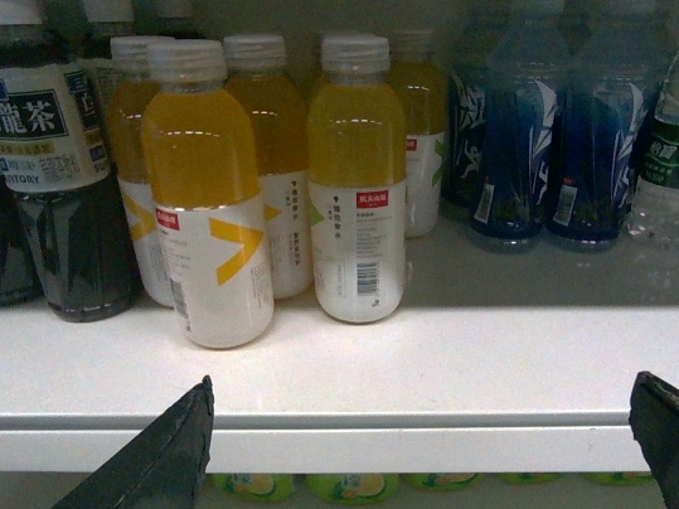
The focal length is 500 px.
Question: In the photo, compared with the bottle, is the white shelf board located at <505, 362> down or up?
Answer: Down.

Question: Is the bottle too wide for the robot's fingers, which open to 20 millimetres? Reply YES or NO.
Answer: YES.

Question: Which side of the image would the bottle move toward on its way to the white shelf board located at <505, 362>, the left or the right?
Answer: Right.

